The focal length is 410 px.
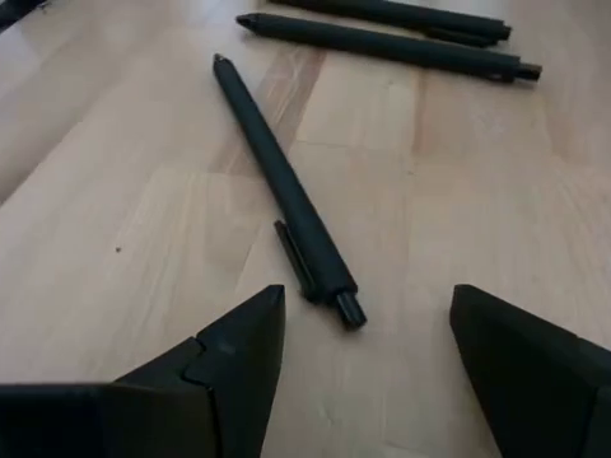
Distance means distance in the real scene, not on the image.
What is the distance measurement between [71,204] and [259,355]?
9.7 cm

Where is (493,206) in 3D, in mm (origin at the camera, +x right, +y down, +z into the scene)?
(59, -7, 125)

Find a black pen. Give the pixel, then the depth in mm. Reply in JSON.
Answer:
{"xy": [285, 191], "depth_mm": 127}

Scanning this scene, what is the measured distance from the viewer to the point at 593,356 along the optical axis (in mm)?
63

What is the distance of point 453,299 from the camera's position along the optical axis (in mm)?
104

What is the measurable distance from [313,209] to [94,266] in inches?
2.62

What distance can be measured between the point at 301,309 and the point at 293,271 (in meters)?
0.012

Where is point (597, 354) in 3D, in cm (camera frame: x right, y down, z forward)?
(4.8, 2.1, 6.4)

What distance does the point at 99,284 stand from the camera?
0.393 feet

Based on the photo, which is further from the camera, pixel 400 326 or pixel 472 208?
pixel 472 208

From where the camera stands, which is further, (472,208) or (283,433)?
(472,208)

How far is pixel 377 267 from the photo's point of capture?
0.115m

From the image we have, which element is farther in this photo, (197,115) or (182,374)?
(197,115)

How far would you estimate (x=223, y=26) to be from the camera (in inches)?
8.31

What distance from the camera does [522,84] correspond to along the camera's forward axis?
162 millimetres

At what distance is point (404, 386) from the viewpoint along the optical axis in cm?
9.5

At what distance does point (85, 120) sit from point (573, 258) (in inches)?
7.13

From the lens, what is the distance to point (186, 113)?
0.547 feet
